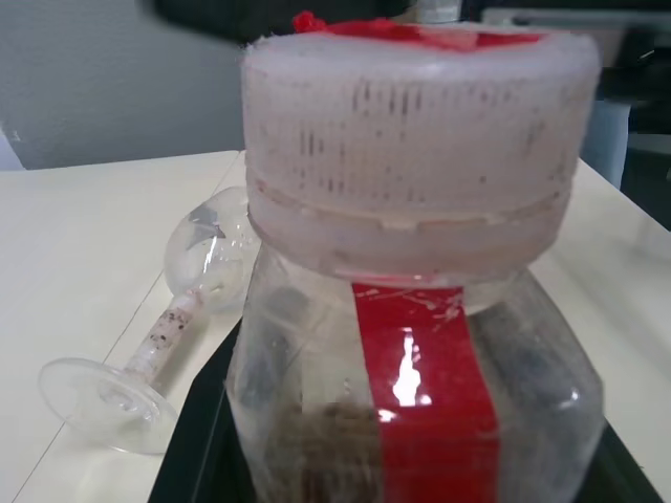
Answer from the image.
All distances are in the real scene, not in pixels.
- dist the spot at pixel (131,380) to the spot at pixel (612,438): 217 mm
- dist the spot at pixel (564,276) to the spot at pixel (161,312): 287 mm
- dist the spot at pixel (38,336) to the spot at pixel (207,384): 310 mm
- the spot at pixel (131,380) depth from viewpoint: 218 mm
- farther from lens, the spot at pixel (161,312) or the spot at pixel (613,341): the spot at pixel (161,312)
- camera distance difference the spot at pixel (38,336) vs the spot at pixel (207,384): 234 mm
